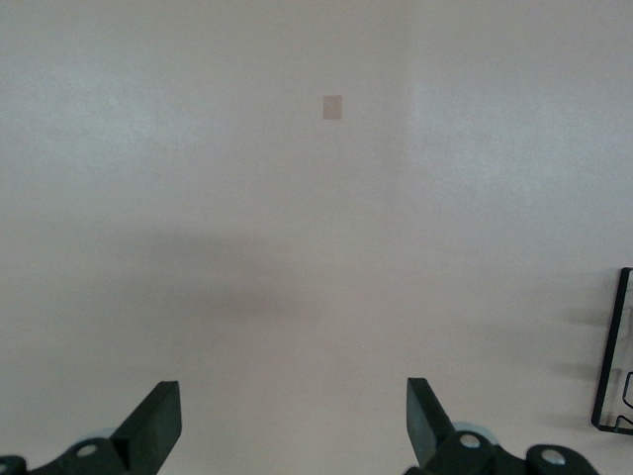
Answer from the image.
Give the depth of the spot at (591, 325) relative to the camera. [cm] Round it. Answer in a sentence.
I'd say 51 cm.
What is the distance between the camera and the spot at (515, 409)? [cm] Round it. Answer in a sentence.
That's 53 cm.
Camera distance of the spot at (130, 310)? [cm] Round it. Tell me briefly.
Around 55 cm.
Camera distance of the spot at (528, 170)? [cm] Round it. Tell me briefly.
About 49 cm.
